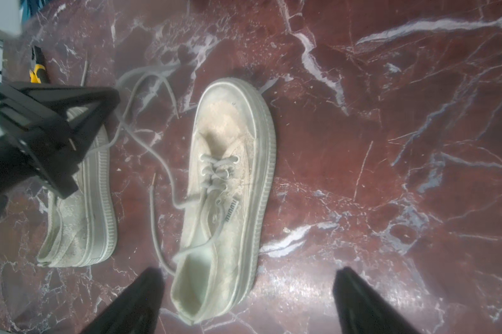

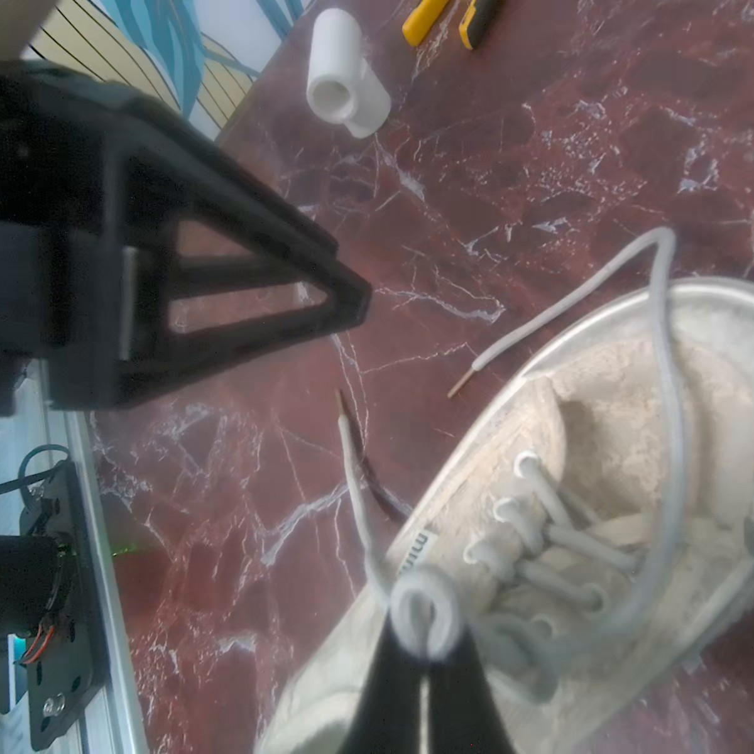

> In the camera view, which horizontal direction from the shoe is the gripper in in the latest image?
Left.
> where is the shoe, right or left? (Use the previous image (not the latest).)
Left.
